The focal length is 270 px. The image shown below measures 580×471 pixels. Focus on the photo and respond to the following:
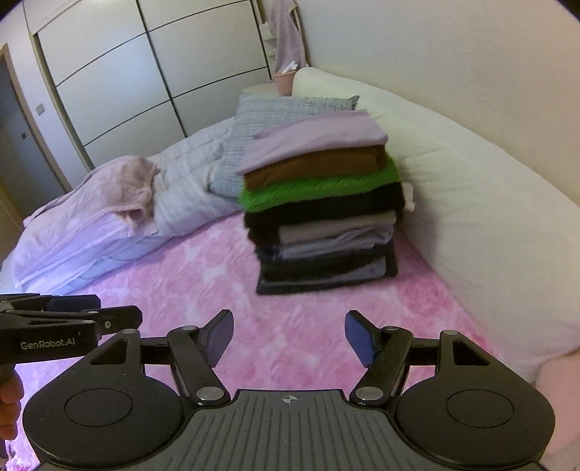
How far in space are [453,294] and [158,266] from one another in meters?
0.83

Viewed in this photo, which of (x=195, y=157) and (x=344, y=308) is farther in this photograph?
(x=195, y=157)

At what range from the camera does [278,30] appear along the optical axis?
3.854ft

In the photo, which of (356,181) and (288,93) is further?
(288,93)

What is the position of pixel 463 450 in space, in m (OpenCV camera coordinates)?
(0.034, 0.039, 0.034)

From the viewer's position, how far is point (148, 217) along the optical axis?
797mm

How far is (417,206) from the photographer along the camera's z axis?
0.56 metres

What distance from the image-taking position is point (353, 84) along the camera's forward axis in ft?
2.76

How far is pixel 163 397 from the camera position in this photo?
2.06 inches

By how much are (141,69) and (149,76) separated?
8.7cm

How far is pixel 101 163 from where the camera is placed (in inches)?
67.52

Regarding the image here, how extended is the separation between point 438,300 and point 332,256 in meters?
0.26

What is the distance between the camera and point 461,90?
0.50 meters

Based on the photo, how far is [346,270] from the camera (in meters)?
0.58

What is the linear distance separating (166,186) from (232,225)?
372mm

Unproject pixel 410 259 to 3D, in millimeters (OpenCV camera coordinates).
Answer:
(295, 22, 612)

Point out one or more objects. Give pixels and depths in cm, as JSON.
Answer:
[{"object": "lilac garment", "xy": [319, 137], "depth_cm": 43.4}, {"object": "pink bedspread", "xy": [203, 282], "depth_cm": 70.8}]

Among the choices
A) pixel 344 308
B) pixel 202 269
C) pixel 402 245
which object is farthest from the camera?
pixel 202 269
